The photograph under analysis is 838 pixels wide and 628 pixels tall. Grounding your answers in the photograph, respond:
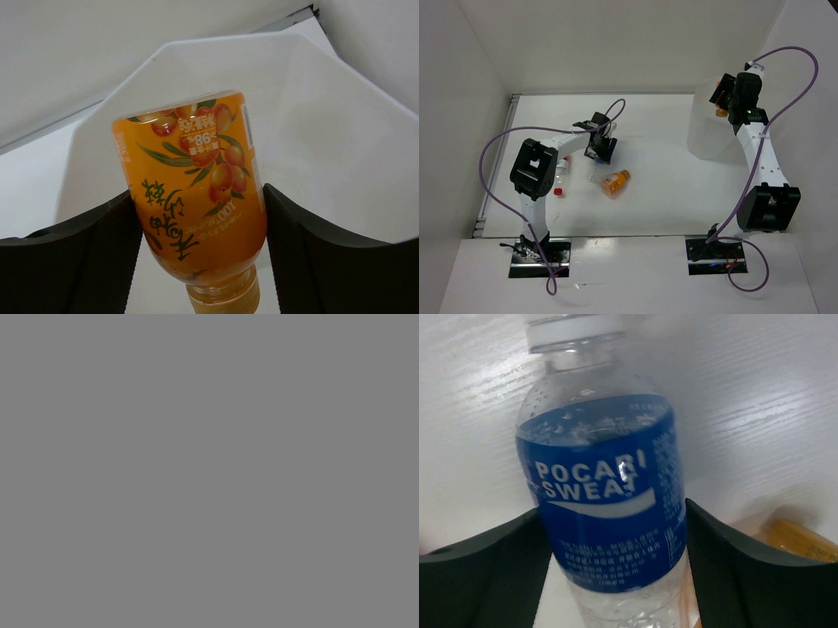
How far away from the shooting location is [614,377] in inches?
4.88

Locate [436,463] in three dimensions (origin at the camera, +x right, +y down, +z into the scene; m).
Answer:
(-0.102, -0.004, 0.140)

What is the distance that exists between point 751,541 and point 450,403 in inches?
5.60

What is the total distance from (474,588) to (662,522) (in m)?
0.064

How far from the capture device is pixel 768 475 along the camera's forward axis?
0.513 feet

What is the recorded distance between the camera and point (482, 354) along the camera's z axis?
0.116m

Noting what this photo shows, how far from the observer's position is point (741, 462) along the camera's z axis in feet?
0.494

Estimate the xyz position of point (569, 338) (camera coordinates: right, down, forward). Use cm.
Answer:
(-2.5, -5.7, 11.5)

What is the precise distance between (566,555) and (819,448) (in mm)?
149

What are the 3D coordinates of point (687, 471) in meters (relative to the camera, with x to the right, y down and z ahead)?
(0.034, 0.000, 0.151)

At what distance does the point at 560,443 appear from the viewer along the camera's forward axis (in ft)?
0.283

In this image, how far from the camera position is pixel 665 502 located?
100mm

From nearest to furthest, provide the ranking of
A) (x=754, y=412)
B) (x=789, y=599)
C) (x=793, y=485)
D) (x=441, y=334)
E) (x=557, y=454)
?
(x=789, y=599) < (x=557, y=454) < (x=441, y=334) < (x=754, y=412) < (x=793, y=485)

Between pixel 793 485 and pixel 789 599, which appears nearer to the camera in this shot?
pixel 789 599

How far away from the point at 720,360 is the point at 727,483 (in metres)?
0.070

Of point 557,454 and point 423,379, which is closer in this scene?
point 557,454

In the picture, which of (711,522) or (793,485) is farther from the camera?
(793,485)

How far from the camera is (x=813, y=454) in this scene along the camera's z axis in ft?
0.496

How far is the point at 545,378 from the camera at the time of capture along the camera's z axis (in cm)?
12.2

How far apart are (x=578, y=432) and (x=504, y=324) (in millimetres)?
65

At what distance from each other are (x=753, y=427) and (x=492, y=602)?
13.9 centimetres

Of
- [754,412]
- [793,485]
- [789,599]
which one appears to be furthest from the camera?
[793,485]

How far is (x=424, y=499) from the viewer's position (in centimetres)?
15.0
